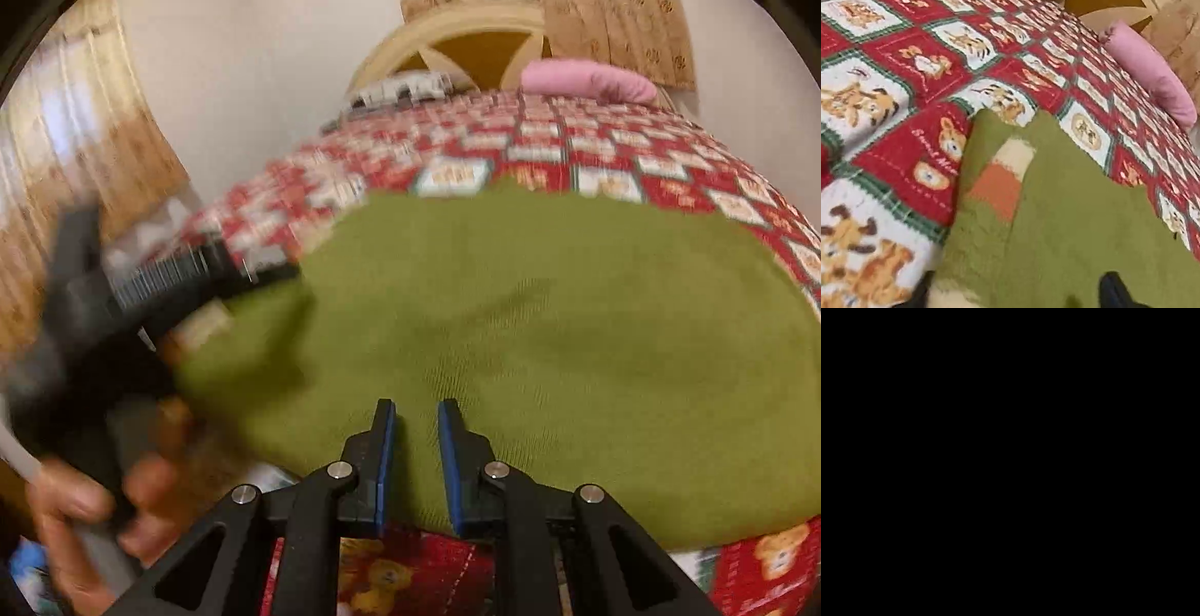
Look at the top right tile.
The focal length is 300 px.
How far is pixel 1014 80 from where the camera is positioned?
324 mm

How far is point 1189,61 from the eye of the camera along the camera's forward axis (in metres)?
1.412

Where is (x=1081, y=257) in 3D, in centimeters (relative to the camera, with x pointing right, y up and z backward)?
(4.1, -5.9, -16.2)

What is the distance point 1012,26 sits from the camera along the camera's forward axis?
1.652 feet

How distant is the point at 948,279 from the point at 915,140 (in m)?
0.099

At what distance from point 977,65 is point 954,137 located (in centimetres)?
14.0

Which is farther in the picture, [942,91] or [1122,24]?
[1122,24]

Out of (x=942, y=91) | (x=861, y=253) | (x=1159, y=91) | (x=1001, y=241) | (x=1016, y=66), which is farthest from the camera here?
(x=1159, y=91)

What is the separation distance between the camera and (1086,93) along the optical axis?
1.572 ft

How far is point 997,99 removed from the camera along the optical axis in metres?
0.259

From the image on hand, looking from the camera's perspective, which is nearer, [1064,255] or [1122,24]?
[1064,255]

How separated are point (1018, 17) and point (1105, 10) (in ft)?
3.544

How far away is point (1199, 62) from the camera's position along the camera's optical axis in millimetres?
1400

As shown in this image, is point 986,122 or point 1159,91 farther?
point 1159,91

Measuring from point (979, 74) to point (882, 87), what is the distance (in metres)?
0.127

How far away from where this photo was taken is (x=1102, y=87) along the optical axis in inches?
23.52

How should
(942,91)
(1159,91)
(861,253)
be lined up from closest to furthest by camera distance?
(861,253), (942,91), (1159,91)

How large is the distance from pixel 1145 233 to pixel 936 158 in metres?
0.197

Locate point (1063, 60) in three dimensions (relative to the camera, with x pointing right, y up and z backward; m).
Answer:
(0.100, 0.182, -0.550)

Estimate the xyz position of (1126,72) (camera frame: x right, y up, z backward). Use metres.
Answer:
(0.457, 0.337, -1.103)

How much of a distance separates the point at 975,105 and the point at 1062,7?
4.770ft

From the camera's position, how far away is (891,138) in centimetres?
16.5

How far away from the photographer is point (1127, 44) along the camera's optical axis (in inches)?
43.08
